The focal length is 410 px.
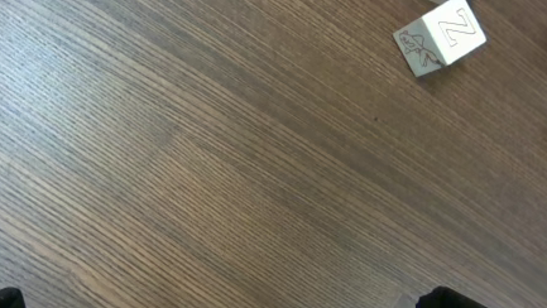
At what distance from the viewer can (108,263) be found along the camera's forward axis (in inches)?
8.12

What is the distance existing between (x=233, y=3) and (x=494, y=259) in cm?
22.7

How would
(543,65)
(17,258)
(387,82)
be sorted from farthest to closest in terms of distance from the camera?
(543,65), (387,82), (17,258)

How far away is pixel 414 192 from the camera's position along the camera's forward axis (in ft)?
0.855

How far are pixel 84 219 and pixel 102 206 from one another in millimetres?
12

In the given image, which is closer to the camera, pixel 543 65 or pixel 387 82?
pixel 387 82

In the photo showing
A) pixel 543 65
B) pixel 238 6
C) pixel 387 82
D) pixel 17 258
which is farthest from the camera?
pixel 543 65

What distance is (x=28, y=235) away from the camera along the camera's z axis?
19.6cm

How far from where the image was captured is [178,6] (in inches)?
8.98

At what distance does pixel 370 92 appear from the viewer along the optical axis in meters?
0.257

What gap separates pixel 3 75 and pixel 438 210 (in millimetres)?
261

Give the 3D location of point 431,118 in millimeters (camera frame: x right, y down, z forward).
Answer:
(97, -22, 268)

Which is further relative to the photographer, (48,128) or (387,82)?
(387,82)

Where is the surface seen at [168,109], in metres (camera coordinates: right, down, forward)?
(-0.058, -0.025, 0.222)

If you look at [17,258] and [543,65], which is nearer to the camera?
[17,258]

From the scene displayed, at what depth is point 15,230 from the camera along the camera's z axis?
0.639 ft

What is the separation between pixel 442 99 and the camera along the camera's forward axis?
0.889 feet

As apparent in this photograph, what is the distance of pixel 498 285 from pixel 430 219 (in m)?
0.064

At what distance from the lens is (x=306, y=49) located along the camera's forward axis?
24.8 centimetres

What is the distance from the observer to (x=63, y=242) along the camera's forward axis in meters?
0.201

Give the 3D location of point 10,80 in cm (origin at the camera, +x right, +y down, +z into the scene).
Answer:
(-13.6, -3.9, 20.0)

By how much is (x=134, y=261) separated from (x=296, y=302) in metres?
0.094

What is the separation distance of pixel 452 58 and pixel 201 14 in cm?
14.1
